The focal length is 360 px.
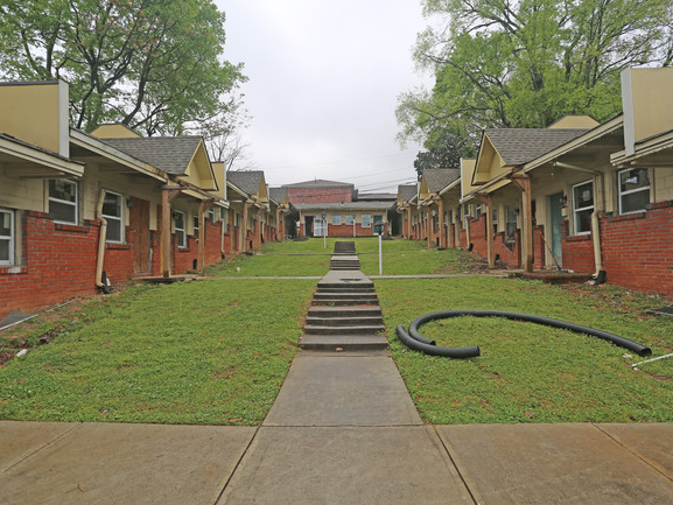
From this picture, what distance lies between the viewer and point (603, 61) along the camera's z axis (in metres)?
20.7

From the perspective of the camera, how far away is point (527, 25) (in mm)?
20284

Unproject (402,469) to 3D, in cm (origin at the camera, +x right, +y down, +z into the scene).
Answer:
(48, 157, 259)

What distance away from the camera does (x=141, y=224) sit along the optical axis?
38.6 feet

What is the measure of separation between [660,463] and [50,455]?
15.2 ft

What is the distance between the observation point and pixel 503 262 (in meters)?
15.0

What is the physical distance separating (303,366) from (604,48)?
2492cm

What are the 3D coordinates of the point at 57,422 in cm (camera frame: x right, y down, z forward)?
(-263, 161, 347)

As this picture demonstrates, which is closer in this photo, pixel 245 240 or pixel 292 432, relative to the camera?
pixel 292 432

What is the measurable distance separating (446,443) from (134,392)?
334 cm

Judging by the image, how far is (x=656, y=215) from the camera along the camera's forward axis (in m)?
7.35

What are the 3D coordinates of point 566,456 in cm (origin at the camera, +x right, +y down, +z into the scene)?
(173, 154, 267)

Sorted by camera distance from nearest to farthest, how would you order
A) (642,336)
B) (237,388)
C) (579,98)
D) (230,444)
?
1. (230,444)
2. (237,388)
3. (642,336)
4. (579,98)

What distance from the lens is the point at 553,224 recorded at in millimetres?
11916

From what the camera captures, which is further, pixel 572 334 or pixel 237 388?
pixel 572 334

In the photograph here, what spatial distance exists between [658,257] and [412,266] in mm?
8181

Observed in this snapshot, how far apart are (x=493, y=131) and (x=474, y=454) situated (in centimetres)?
1282

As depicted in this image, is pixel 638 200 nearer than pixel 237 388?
No

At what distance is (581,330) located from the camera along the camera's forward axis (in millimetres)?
5524

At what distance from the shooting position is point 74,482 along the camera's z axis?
2552 millimetres

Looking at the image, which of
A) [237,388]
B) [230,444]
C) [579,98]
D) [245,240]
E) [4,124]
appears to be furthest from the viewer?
[245,240]

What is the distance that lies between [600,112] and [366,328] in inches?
760

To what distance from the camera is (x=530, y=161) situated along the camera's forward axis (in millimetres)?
10294
